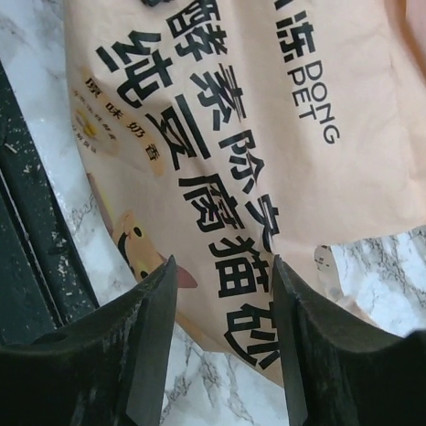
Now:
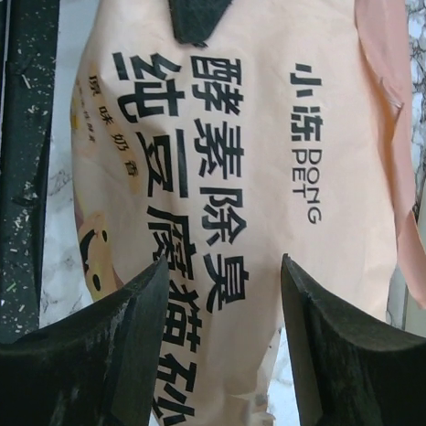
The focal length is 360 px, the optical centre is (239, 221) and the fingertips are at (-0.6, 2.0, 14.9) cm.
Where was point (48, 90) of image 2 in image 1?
[32, 145]
